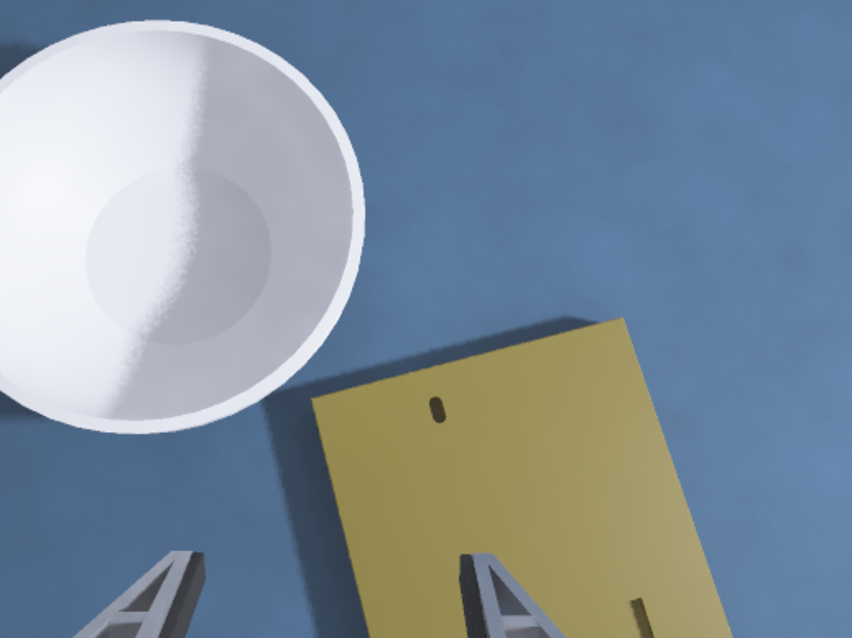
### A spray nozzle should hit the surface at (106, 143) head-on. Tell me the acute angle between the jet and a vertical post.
around 39°

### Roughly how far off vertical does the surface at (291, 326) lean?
around 44°

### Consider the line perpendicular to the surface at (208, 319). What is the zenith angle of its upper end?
around 0°

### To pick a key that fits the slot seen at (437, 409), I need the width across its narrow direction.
around 5 mm

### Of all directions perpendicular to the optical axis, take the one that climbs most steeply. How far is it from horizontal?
around 13°

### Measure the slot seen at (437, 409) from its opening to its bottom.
around 7 mm

